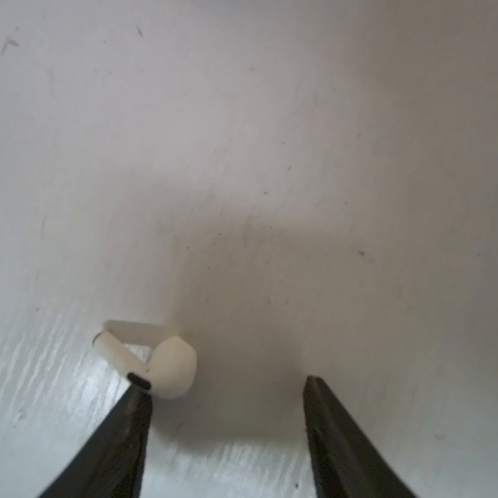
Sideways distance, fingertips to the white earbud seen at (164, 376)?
left: 2 centimetres
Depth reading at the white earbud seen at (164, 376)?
approx. 9 centimetres
